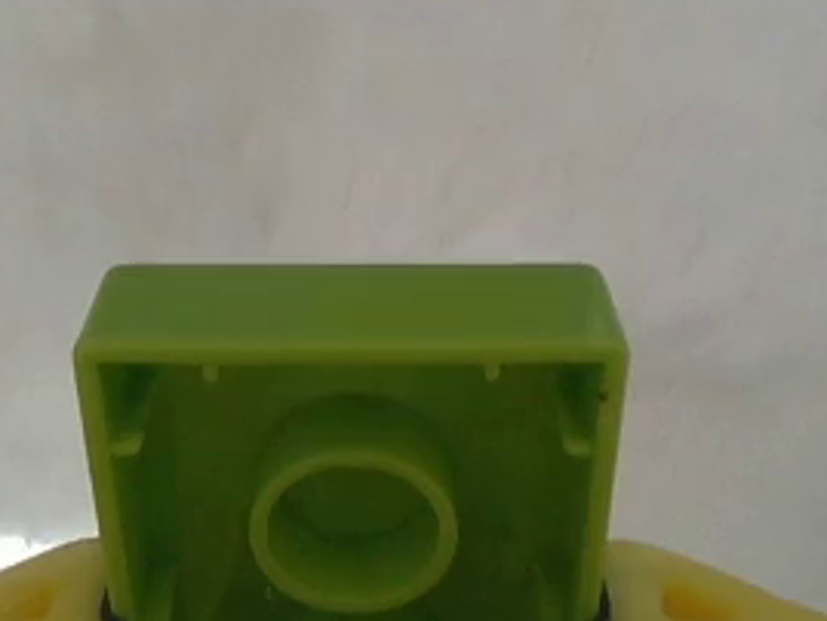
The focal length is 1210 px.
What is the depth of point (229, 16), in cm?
21.0
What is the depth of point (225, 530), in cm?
7.9
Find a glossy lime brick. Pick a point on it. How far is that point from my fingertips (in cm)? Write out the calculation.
Where the fingertips would meet: at (358, 617), depth ≈ 9.3 cm
Glossy lime brick: at (355, 462), depth ≈ 7.2 cm
Forward = object depth − fingertip depth = 7.2 − 9.3 = -2.1 cm
Right of the fingertips ≈ 0.0 cm
Down from the fingertips ≈ -1.7 cm
Total distance = √(forward² + right² + down²) = √((-2.1)² + 0.0² + (-1.7)²) = 2.7 cm
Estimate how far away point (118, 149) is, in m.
0.211
